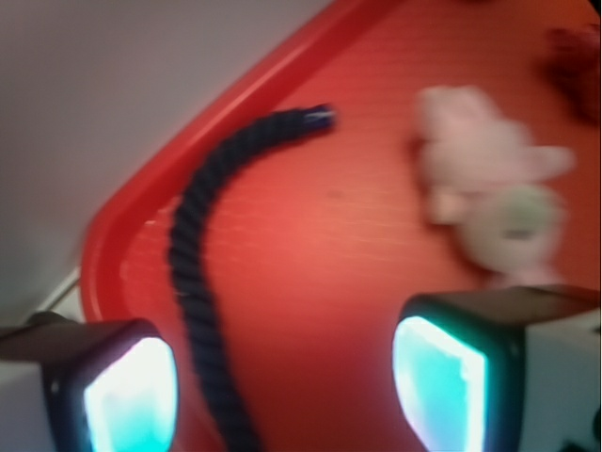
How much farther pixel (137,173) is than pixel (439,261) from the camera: 2.6 cm.
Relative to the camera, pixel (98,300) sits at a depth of 15.9 cm.
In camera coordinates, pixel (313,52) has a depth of 16.3 cm.
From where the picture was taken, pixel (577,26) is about 14.7 cm away.
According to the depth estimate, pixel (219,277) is 16.0 cm from the camera.
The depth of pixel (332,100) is 16.4 cm.
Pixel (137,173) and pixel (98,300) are 7.1 cm apart.
